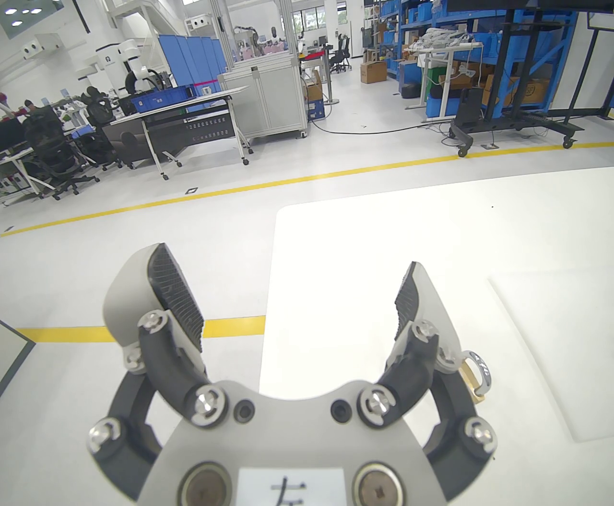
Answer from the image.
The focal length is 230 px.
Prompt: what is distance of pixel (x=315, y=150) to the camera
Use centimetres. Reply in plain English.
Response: Depth: 250 centimeters.

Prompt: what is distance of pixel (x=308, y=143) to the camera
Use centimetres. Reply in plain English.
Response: Depth: 268 centimeters.

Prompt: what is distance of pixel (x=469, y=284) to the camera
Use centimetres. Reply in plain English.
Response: Depth: 31 centimeters.

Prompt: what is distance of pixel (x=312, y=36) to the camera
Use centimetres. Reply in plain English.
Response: Depth: 553 centimeters.

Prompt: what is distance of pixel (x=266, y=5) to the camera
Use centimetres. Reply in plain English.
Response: Depth: 232 centimeters.

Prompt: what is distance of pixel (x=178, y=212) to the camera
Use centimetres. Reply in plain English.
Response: Depth: 204 centimeters.

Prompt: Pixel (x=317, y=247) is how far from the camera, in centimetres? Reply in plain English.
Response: I'd estimate 41 centimeters.

